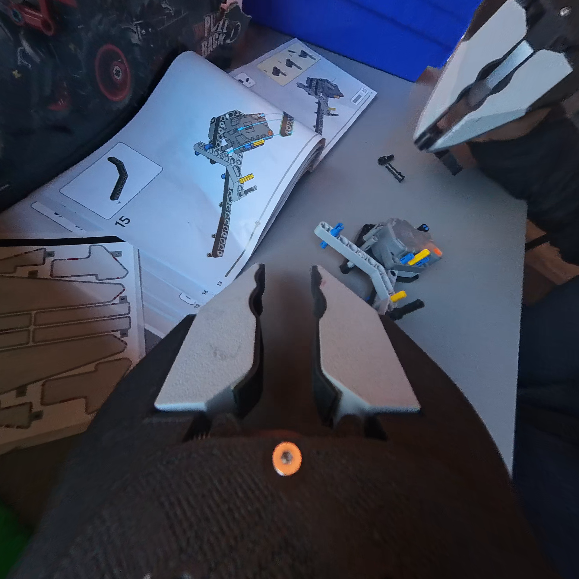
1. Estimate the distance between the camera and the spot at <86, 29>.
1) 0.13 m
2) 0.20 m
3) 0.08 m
1) 0.13 m
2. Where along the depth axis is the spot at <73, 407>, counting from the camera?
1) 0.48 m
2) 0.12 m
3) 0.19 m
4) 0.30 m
2) 0.12 m
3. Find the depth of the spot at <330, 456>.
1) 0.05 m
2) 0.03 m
1) 0.05 m
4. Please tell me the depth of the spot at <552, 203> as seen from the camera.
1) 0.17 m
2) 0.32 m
2) 0.32 m
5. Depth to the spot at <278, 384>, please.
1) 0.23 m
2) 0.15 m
2) 0.15 m
